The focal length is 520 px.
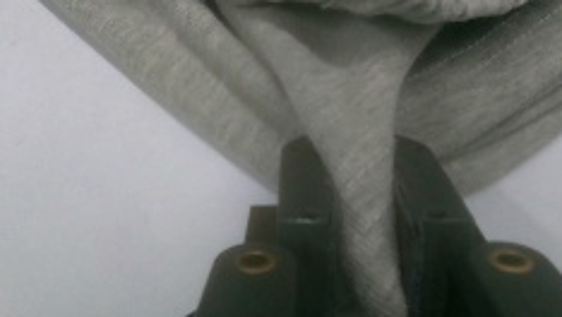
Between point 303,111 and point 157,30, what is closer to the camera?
point 303,111

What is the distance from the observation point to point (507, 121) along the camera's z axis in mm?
107

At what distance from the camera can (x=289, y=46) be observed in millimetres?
108

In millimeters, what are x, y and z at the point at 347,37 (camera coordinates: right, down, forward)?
(14, -25, 105)

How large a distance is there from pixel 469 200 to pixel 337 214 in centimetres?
3.7

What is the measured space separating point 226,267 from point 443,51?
2.89 inches

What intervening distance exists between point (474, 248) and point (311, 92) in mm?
43

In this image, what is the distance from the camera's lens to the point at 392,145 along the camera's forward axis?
9.2 centimetres

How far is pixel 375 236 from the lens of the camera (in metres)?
0.085

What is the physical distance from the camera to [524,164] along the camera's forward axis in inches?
4.33

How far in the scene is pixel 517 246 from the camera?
0.072m

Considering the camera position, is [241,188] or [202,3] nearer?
[202,3]

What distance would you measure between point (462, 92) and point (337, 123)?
31 mm

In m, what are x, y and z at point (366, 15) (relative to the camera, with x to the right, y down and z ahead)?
(0.017, -0.028, 0.103)

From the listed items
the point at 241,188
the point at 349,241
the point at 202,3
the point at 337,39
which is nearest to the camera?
the point at 349,241

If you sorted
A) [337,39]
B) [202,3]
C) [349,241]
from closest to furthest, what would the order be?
[349,241], [337,39], [202,3]

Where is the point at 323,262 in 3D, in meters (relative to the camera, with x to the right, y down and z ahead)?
(0.006, 0.015, 0.077)

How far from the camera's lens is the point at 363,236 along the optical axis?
85mm

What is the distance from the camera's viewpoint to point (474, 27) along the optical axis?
0.118 meters

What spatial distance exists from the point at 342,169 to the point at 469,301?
31 millimetres

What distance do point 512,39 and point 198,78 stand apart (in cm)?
7.6

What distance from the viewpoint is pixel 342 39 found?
0.105 metres

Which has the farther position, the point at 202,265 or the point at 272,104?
the point at 202,265
